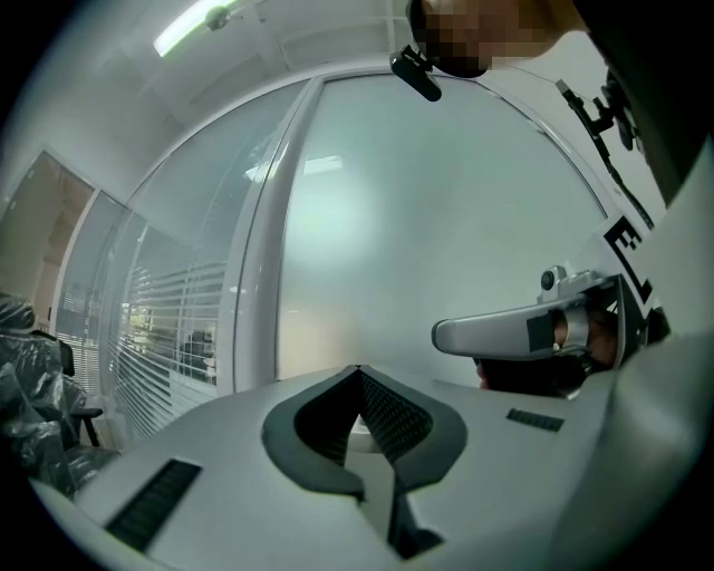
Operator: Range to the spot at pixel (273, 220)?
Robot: ~240 mm
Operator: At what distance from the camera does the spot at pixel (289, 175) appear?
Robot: ~281 mm
